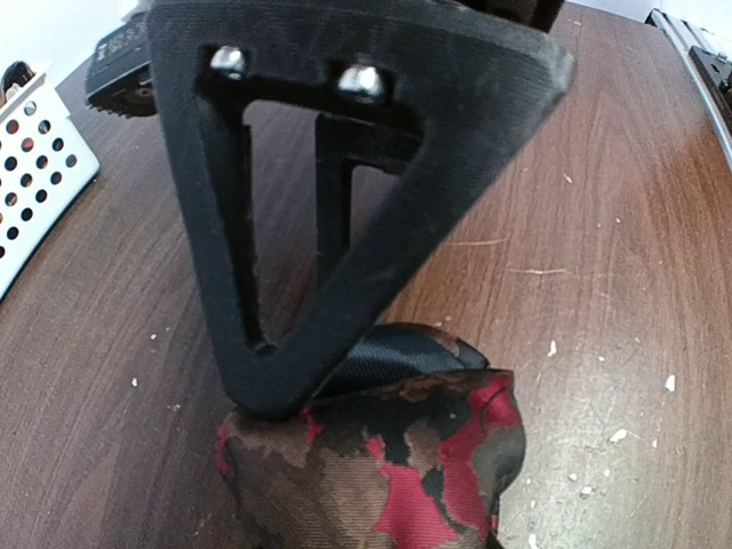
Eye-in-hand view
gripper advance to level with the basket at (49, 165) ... 12.1 centimeters.
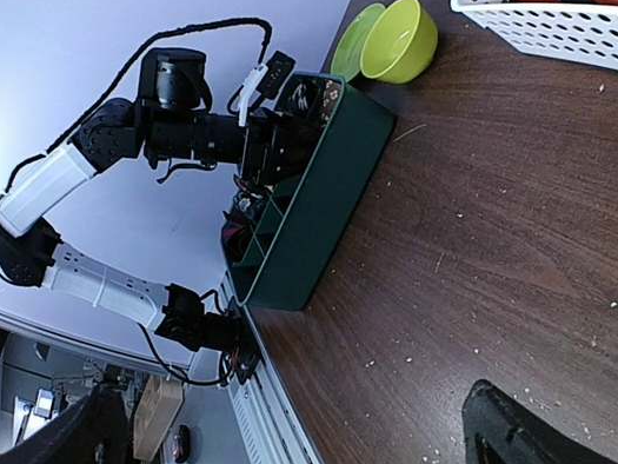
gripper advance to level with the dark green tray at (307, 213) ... 33.7 centimeters.
